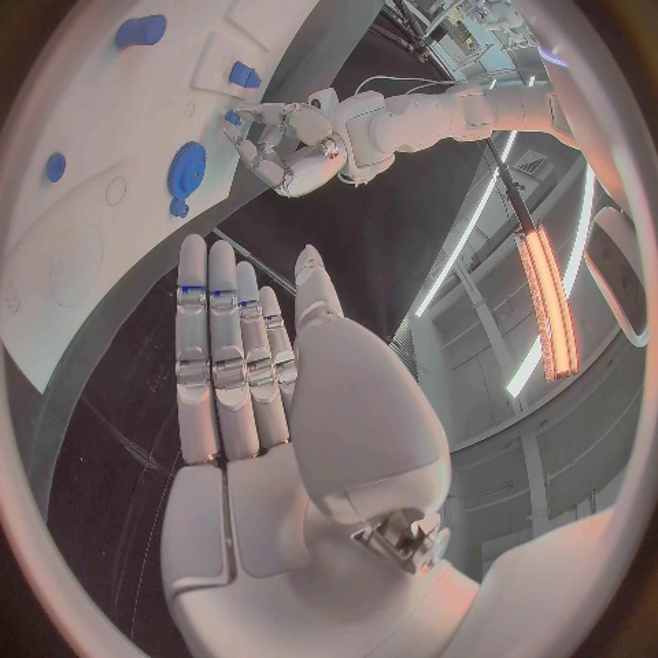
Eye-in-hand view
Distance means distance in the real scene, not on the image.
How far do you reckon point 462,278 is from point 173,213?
~328.7 centimeters
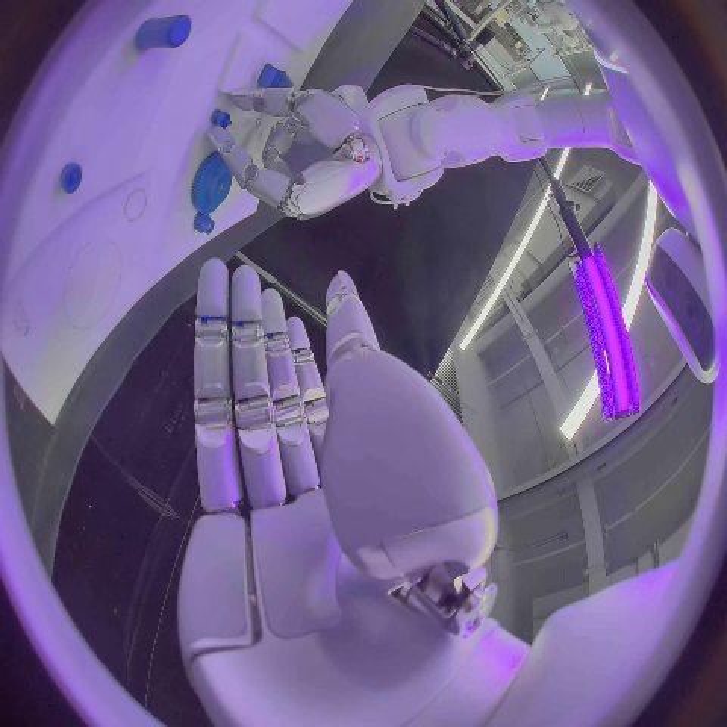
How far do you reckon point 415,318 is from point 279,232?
~74.6 centimeters
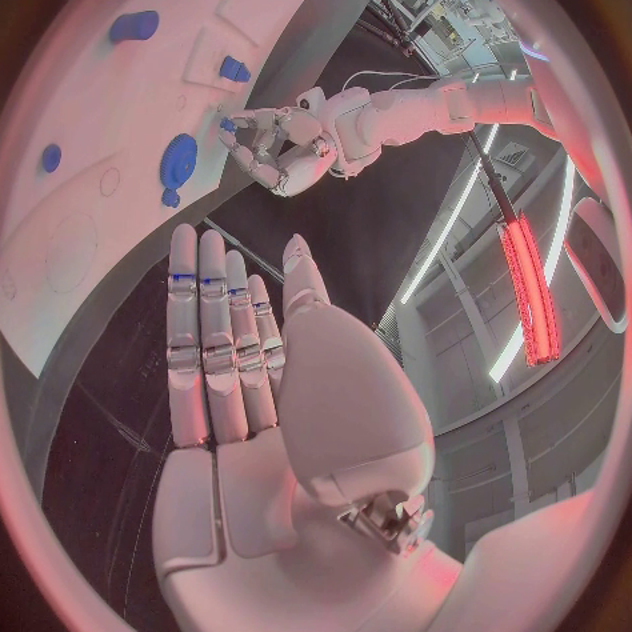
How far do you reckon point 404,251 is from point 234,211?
~99.5 centimeters
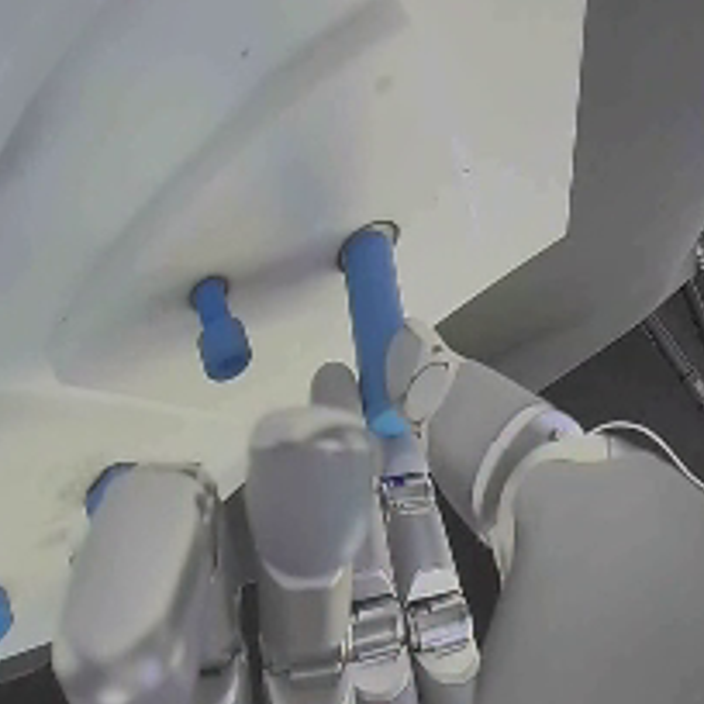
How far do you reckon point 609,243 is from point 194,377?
~25.2 centimeters
